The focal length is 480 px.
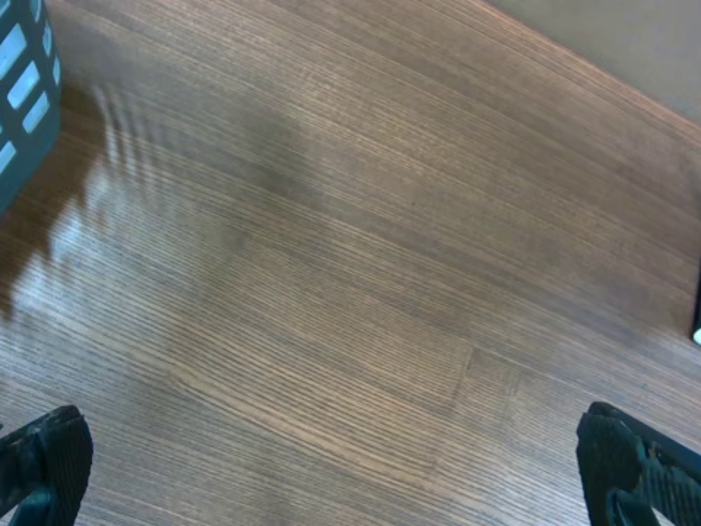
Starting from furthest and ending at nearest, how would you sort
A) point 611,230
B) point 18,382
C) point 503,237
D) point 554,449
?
point 611,230, point 503,237, point 554,449, point 18,382

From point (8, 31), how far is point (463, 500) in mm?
328

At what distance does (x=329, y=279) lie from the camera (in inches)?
11.84

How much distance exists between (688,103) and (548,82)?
13.6 cm

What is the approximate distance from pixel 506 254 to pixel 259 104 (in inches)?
7.96

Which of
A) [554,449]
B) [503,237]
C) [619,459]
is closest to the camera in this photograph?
[619,459]

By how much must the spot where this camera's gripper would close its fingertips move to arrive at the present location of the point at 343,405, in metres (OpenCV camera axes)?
(0.000, 0.050, 0.185)

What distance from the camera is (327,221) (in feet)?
1.023

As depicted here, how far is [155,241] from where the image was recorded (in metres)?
0.279

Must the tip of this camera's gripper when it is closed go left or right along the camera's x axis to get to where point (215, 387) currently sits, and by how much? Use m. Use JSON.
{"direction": "left", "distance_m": 0.073}

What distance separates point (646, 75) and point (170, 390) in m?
0.454

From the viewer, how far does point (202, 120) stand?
1.015ft

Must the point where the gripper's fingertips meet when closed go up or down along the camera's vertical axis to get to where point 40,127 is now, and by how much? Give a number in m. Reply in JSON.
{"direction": "up", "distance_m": 0.106}

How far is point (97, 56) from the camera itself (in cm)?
30.3

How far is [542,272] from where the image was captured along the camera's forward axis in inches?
13.56

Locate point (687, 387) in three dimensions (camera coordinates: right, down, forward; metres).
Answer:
(0.245, 0.091, 0.349)

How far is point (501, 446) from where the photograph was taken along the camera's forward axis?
300 millimetres

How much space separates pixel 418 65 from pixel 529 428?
10.86 inches

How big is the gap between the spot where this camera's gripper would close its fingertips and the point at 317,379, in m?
0.190

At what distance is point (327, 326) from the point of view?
29.2 centimetres

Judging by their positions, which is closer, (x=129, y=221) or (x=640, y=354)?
(x=129, y=221)

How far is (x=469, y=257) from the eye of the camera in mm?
332

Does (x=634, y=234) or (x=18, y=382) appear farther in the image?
(x=634, y=234)

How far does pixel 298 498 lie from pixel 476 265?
188 mm

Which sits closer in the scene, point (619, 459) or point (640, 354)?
point (619, 459)

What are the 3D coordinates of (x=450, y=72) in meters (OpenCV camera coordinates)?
(0.079, -0.151, 0.377)

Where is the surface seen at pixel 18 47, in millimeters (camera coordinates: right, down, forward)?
(-142, -92, 197)
